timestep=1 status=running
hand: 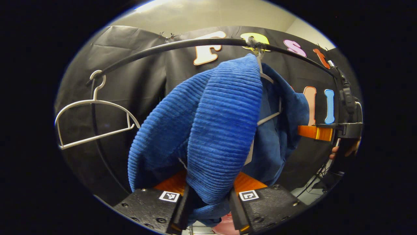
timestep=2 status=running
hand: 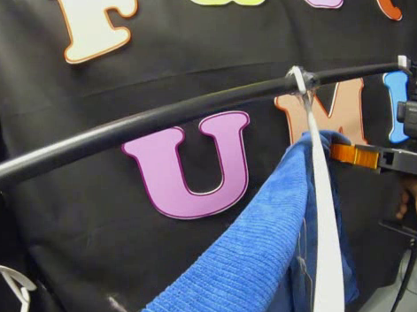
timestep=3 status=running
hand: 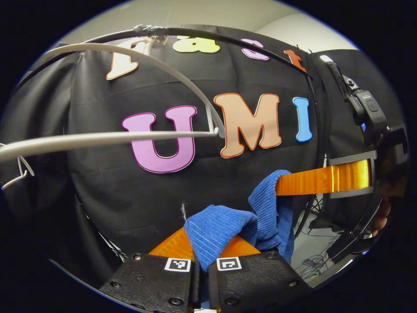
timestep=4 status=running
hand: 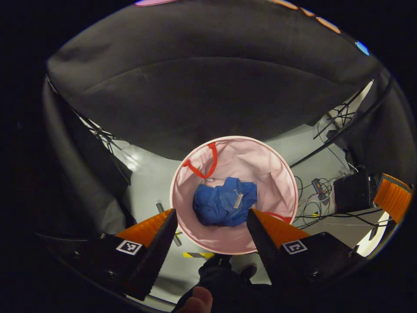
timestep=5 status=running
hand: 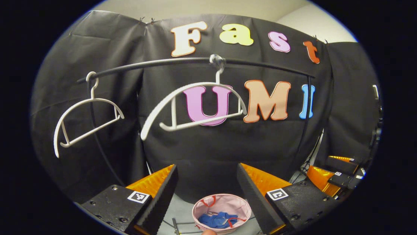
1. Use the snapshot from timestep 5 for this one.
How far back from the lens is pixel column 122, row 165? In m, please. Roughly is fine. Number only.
0.56
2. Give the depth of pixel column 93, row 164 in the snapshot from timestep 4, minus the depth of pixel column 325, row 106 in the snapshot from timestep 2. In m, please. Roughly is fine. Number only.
-0.27
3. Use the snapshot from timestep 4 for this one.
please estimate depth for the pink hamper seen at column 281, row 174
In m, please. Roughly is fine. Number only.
0.40
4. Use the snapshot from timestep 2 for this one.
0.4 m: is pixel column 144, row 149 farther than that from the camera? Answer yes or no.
yes
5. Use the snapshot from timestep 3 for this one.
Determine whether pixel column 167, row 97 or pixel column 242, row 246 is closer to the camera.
pixel column 242, row 246
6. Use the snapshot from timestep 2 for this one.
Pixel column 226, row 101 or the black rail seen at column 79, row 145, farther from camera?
pixel column 226, row 101
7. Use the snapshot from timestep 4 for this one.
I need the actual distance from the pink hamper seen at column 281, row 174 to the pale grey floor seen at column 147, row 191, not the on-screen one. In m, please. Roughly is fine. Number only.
0.77
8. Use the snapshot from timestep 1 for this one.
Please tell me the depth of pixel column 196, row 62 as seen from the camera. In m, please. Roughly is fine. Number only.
0.57
